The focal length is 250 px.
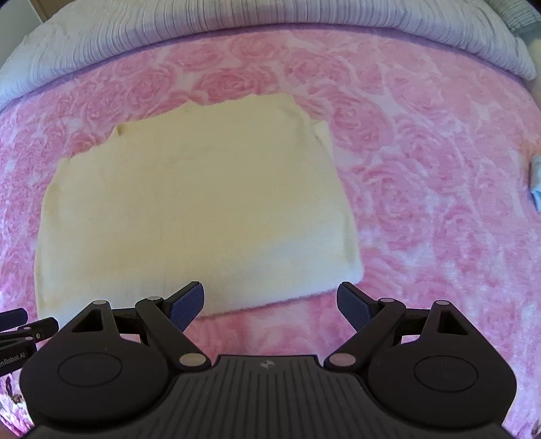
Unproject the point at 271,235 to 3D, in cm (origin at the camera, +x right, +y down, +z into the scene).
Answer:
(0.2, 0.6, 27.4)

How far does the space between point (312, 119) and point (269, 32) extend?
0.30 meters

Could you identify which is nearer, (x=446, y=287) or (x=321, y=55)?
(x=446, y=287)

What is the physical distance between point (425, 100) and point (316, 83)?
213 millimetres

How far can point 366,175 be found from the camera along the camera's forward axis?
1.054 feet

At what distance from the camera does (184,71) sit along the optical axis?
396 mm

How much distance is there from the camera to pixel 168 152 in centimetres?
32.4

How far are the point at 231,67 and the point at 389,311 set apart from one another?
465mm

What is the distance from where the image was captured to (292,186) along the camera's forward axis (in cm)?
28.7

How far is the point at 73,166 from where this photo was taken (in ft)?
1.08

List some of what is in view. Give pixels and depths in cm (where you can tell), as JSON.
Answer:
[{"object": "grey ribbed duvet", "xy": [236, 17], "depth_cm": 39.8}, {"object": "pink blanket", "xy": [422, 202], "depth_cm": 30.7}, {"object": "small pale blue cloth", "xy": [536, 182]}]

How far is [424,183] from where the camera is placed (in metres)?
0.32

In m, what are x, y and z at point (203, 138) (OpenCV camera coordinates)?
(-0.092, -0.126, 0.327)

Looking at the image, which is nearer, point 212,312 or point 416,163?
point 212,312

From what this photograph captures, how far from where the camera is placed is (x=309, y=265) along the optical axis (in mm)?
263

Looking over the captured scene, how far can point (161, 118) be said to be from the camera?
1.156ft

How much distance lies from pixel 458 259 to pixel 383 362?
323 mm
